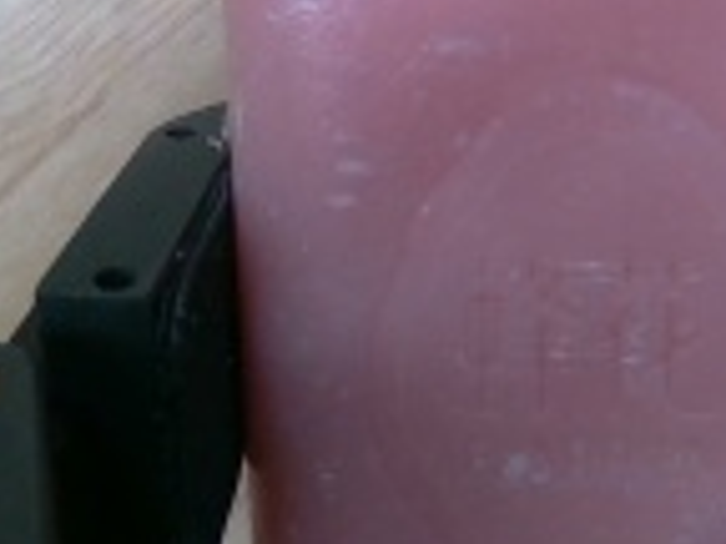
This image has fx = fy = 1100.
Query: Give the pixel coordinates of the pink soap bar.
Result: (592, 299)
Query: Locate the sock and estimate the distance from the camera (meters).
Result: not in frame
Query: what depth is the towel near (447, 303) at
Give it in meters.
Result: no towel in view
